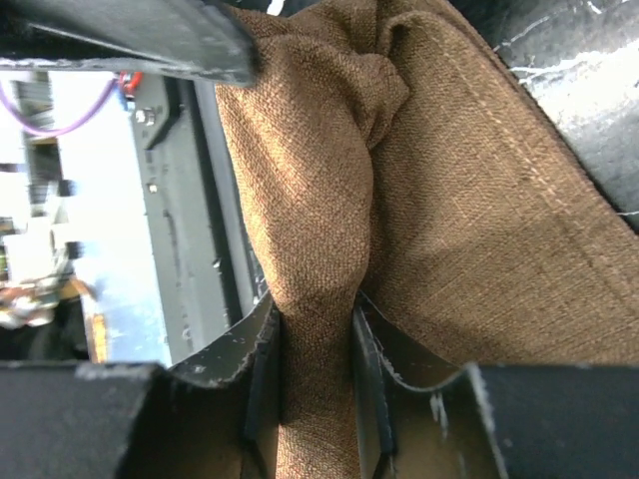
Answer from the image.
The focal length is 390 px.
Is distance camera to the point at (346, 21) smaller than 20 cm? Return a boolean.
True
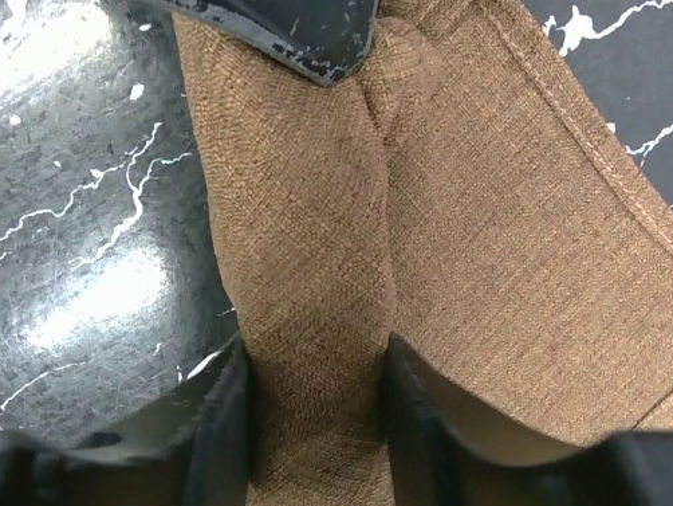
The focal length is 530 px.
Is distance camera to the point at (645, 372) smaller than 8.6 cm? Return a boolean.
False
